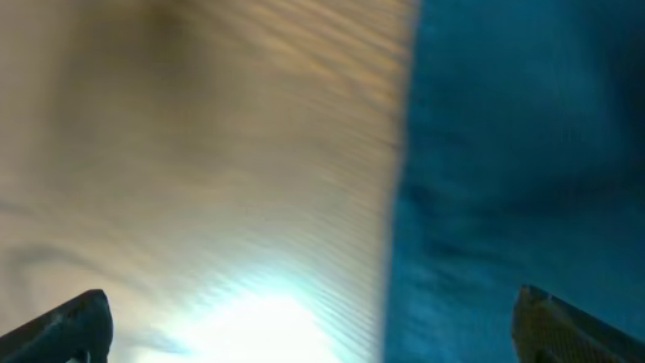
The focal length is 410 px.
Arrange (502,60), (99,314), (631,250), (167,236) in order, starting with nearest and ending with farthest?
(99,314), (631,250), (502,60), (167,236)

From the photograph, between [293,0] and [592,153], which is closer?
[592,153]

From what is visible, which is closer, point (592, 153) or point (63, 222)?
point (592, 153)

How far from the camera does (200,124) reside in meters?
0.282

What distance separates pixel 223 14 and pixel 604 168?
26.2cm

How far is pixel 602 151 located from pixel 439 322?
0.431 ft

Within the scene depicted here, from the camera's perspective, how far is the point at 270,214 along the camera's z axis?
26.3 centimetres

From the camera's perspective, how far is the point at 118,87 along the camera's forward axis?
301 mm

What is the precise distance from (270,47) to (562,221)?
21.1 cm

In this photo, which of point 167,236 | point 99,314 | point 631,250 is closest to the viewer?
point 99,314

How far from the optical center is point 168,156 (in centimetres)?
28.4

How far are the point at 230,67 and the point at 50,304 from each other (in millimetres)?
214

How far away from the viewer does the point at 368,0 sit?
0.887ft

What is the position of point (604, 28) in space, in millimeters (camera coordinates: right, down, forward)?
(163, -89, 239)

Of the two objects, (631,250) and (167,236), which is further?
(167,236)

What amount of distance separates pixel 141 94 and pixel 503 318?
11.07 inches

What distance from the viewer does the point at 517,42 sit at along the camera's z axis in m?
0.247

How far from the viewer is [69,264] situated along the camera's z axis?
11.31 inches

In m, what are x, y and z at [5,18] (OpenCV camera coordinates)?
(-0.274, -0.141, 0.336)

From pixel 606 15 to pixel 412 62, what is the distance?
0.112 metres

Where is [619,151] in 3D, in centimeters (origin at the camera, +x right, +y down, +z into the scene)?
(16.3, -1.7, 22.8)

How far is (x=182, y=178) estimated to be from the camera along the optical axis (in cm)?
27.9

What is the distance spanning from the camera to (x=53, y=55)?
0.319 meters
